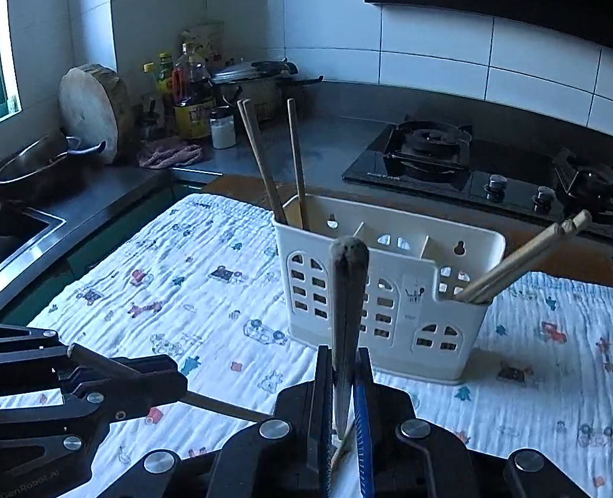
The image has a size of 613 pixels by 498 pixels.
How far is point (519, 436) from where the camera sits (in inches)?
10.46

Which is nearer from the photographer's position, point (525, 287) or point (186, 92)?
point (525, 287)

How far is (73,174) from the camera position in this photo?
0.89m

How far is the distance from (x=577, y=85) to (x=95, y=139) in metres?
1.36

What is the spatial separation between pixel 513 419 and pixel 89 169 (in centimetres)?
112.1

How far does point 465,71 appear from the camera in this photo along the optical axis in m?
0.92

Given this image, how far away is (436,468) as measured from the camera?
62 millimetres

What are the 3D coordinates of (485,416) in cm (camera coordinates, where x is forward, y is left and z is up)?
(29.0, -16.4, -15.5)

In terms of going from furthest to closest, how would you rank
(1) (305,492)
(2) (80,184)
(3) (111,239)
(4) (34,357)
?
(2) (80,184) > (3) (111,239) > (4) (34,357) > (1) (305,492)

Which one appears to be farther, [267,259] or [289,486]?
[267,259]

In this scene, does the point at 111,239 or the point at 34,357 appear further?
the point at 111,239

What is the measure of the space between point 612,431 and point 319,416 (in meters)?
0.37

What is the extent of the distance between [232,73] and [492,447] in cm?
108.4

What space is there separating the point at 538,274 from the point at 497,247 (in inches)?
9.25

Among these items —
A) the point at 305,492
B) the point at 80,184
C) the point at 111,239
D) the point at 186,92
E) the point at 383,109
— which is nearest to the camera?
the point at 305,492

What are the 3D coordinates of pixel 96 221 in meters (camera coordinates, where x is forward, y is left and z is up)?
(0.716, 0.459, 0.064)

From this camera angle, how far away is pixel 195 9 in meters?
1.09

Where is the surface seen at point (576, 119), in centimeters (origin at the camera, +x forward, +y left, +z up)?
(82.2, -77.4, 39.2)

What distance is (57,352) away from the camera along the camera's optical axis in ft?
0.47

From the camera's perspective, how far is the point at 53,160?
2.532 ft

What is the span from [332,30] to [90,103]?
2.448 ft

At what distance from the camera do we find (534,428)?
26.9 cm

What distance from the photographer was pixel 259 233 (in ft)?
1.87
